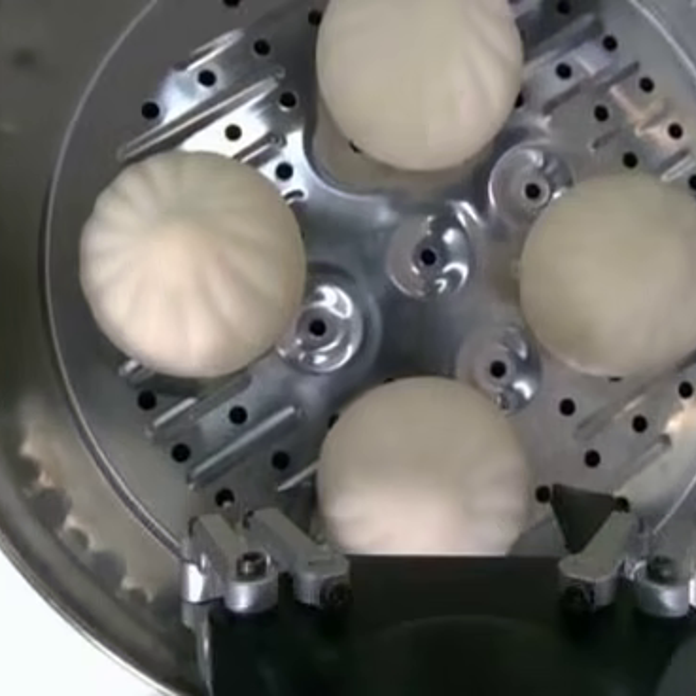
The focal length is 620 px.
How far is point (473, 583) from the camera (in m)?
0.15
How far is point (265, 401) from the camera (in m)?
0.23
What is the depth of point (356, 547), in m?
0.23
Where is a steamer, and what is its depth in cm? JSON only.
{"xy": [4, 473], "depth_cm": 16.0}
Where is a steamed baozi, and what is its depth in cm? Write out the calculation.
Location: (422, 466)
Opposite edges: (322, 466), (528, 466)
Span in the image = 528 - 322 = 206 px
Physical span: about 7.8 cm
Depth = focal length * physical span / span in the image = 620 * 7.8 / 206 = 23.5 cm
